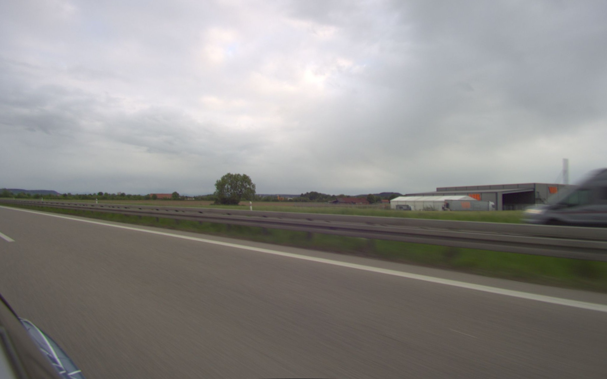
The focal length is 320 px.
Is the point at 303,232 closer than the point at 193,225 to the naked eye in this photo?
Yes

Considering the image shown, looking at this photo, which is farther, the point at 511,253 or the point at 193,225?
the point at 193,225

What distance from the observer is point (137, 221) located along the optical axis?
16.9 m

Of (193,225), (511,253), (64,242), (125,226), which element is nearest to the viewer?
(511,253)

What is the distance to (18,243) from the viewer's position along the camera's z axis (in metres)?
9.65

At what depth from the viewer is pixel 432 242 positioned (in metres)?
6.71

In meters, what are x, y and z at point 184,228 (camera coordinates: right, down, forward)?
(-4.78, 1.62, 13.15)

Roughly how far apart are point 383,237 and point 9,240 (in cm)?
1201

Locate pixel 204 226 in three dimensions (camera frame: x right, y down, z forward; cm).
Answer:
(-388, 151, 1298)

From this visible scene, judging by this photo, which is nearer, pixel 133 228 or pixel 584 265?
pixel 584 265

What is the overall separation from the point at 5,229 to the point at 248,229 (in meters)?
11.5

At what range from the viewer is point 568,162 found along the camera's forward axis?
59.9ft

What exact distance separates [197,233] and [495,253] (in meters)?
9.58

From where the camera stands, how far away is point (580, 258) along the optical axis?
5.39 metres

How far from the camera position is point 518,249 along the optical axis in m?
5.69

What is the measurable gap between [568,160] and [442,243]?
1748cm

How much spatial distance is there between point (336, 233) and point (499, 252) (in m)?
3.60

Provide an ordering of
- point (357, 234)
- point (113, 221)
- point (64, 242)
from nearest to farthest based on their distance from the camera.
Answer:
1. point (357, 234)
2. point (64, 242)
3. point (113, 221)

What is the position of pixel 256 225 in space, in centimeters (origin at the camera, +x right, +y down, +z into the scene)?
(-138, 118, 1036)

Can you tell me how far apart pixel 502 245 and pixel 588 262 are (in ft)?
4.55

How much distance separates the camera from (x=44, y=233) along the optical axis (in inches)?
492

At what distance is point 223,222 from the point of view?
37.9ft

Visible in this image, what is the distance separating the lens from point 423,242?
6.85 metres
